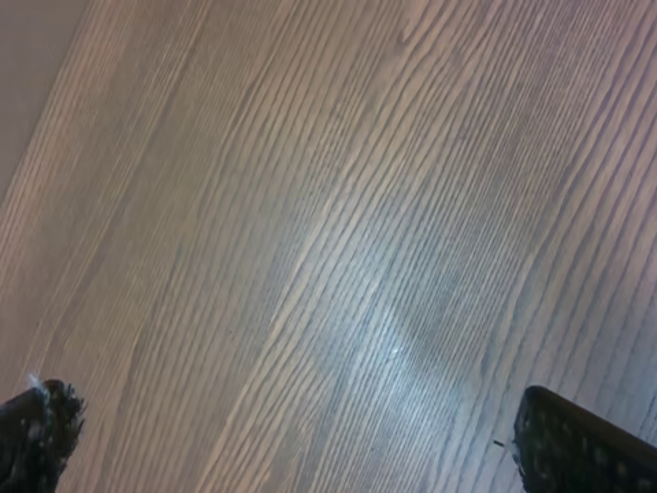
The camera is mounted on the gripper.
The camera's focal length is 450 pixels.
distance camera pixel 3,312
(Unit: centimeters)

48.5cm

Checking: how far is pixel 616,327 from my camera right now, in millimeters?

322mm

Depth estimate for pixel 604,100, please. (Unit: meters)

0.343m

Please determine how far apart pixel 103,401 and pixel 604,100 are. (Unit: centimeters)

51.6cm

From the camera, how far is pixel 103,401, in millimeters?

432mm

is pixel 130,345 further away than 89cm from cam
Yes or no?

no

